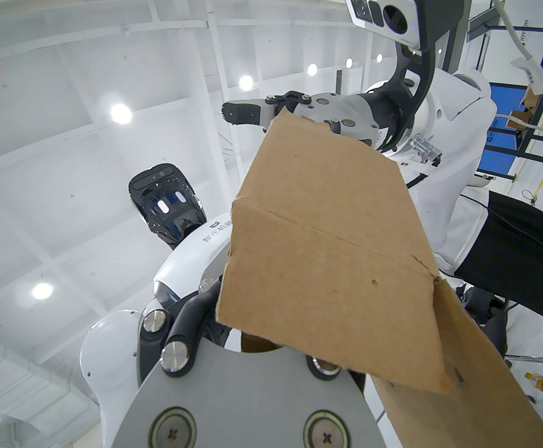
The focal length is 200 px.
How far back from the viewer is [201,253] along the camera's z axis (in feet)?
1.101

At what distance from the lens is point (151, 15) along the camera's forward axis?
240.8cm

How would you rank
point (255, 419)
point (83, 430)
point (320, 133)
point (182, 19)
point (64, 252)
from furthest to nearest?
1. point (83, 430)
2. point (64, 252)
3. point (182, 19)
4. point (320, 133)
5. point (255, 419)

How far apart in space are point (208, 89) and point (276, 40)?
1.558 meters

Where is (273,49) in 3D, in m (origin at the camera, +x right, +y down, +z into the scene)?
(0.251, -2.872, 3.354)

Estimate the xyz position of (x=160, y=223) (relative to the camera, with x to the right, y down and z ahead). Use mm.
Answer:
(-250, 16, 519)

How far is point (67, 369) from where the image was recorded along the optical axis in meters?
3.862

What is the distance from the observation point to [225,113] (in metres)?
0.199

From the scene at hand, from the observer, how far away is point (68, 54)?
2175 mm

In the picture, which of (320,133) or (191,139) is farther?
(191,139)

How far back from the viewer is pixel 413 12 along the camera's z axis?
8.7 cm

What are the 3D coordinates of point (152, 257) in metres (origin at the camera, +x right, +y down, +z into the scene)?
(-2.006, 0.767, 3.863)

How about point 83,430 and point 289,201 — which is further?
point 83,430

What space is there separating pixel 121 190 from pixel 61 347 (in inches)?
132.30

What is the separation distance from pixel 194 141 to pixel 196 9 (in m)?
1.787

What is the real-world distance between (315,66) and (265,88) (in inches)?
50.04

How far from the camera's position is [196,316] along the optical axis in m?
0.072

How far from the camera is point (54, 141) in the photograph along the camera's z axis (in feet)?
8.077

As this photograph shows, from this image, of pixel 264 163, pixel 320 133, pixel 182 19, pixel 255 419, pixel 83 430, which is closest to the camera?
pixel 255 419

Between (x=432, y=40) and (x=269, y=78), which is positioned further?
(x=269, y=78)

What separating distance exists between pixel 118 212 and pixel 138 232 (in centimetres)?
48.2

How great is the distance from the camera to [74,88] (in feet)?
7.690

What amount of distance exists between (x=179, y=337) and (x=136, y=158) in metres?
3.571
